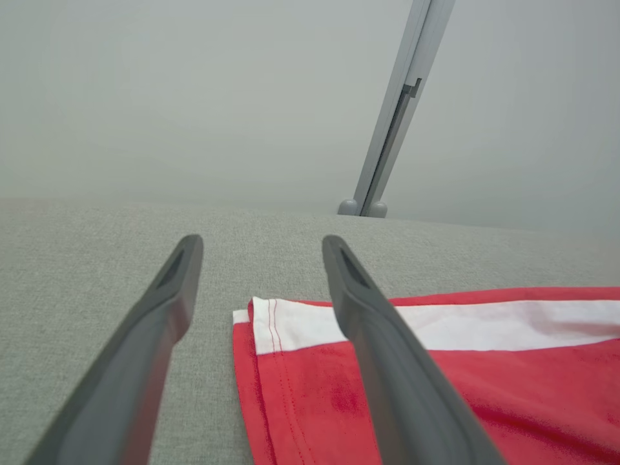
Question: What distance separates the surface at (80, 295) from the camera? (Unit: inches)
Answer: About 9.0 inches

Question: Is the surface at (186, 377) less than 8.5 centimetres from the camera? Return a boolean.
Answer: False

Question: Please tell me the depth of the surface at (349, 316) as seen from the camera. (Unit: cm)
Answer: About 8.1 centimetres

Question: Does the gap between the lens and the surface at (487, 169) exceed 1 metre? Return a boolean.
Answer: False

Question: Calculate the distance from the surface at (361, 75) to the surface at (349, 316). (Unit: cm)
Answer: About 58.9 centimetres

